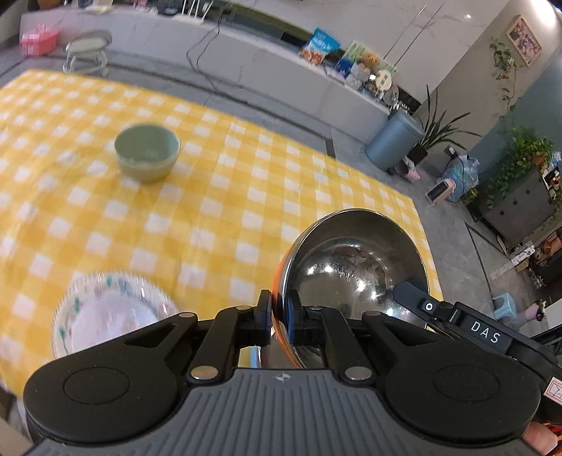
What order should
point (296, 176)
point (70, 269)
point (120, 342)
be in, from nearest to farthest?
1. point (120, 342)
2. point (70, 269)
3. point (296, 176)

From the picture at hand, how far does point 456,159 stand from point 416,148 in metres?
0.59

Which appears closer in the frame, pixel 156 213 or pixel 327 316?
pixel 327 316

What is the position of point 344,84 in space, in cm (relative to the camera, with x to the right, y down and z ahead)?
(40.1, -95.3, 144.2)

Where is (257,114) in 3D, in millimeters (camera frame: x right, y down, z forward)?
(-128, -652, 1327)

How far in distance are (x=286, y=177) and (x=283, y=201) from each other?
0.202ft

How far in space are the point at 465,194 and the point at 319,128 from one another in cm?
184.4

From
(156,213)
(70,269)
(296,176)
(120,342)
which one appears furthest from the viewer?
(296,176)

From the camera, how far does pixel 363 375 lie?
0.06 metres

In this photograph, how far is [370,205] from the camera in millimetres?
546

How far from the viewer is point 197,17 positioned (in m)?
1.16

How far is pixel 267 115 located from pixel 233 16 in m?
0.79

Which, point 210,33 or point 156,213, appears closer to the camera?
point 156,213

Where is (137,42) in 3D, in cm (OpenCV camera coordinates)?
(-90.2, -120.3, 112.3)

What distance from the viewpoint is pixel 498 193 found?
1.94m

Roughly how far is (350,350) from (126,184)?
0.35m

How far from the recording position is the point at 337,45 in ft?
4.47

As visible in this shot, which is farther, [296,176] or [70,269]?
[296,176]

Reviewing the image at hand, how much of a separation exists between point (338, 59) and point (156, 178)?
169.9 cm

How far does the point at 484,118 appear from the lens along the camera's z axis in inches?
63.36

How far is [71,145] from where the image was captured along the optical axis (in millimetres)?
293

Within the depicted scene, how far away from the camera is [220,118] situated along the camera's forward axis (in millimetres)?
486

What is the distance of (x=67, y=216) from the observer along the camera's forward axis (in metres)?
0.24
